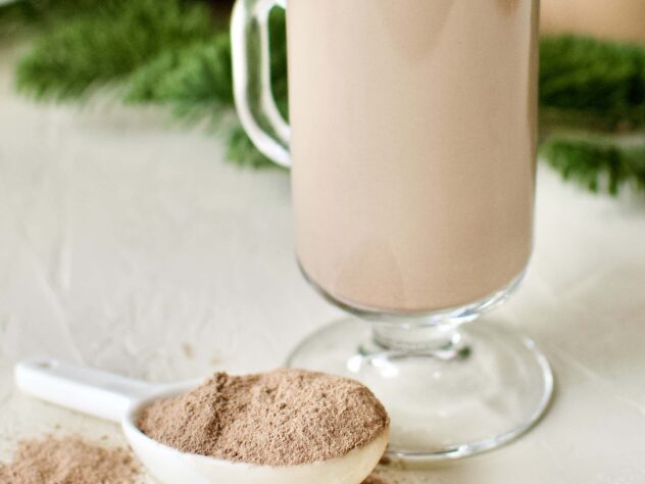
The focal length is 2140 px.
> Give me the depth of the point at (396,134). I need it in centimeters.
52.7 centimeters
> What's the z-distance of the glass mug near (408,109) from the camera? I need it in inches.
20.6 inches
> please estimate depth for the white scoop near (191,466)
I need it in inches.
20.1 inches
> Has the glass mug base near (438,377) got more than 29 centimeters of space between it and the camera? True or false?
true
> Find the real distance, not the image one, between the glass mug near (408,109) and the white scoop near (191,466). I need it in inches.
3.9 inches
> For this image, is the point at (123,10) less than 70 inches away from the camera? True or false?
true
